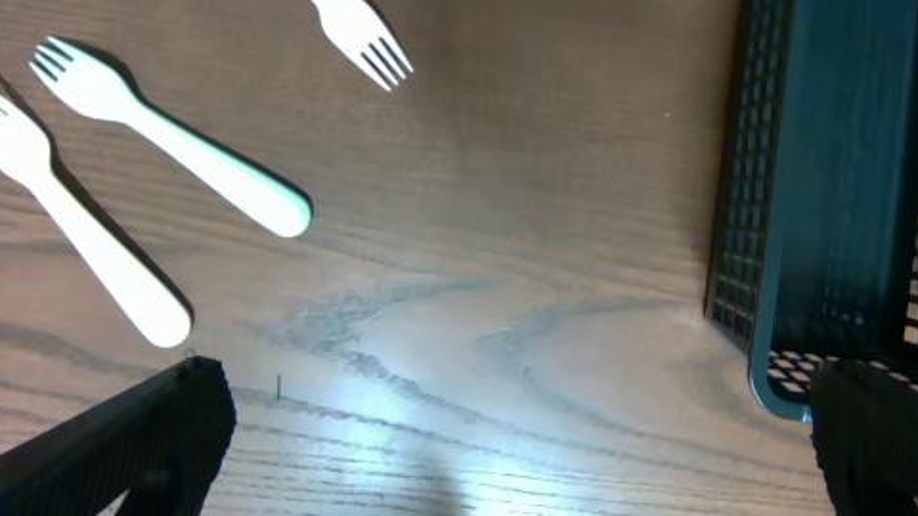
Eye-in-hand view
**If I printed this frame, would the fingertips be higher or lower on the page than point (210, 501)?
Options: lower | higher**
higher

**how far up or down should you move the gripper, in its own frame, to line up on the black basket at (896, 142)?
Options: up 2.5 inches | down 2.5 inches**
down 2.5 inches

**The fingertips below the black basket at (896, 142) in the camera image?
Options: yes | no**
yes

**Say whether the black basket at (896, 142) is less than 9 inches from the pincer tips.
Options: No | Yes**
No

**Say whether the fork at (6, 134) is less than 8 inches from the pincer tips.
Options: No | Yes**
No

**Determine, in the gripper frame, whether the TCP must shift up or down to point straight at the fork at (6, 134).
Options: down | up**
down

